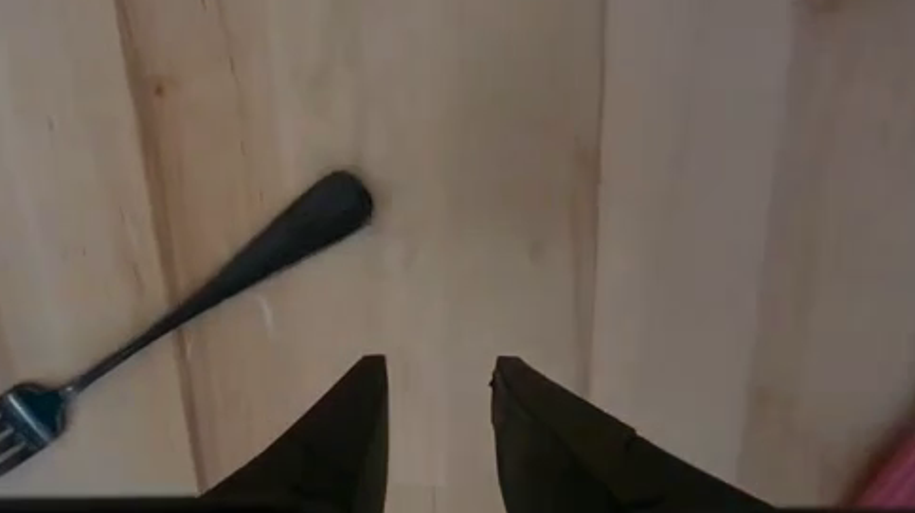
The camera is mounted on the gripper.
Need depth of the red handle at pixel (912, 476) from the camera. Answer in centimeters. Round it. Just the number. 19
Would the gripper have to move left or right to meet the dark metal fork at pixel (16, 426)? left
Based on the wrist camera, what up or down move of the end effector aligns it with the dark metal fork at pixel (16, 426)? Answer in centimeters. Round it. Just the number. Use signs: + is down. 7
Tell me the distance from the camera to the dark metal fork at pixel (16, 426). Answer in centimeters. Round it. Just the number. 23
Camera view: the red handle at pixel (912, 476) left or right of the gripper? right
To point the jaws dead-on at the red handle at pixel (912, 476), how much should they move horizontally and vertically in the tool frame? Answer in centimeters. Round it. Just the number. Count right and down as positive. (15, 6)
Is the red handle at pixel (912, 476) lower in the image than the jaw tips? yes
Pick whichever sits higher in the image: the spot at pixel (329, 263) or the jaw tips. the spot at pixel (329, 263)
